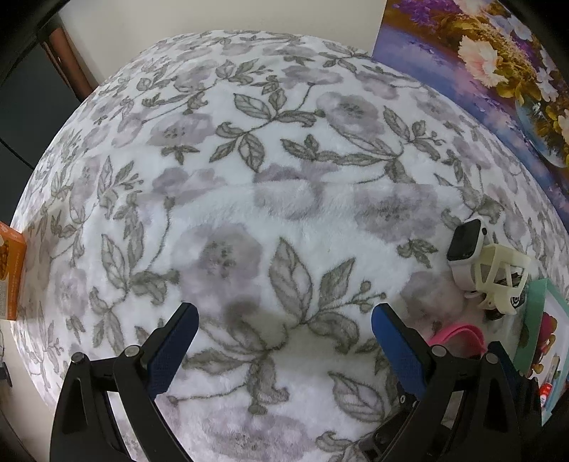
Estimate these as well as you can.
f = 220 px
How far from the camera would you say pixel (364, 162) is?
about 16.0 cm
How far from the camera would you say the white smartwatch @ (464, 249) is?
about 12.1 cm
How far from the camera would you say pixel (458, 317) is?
about 12.5 cm
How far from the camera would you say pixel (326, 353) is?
about 12.3 cm
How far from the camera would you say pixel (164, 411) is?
about 10.8 cm
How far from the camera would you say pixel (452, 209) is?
about 14.6 cm
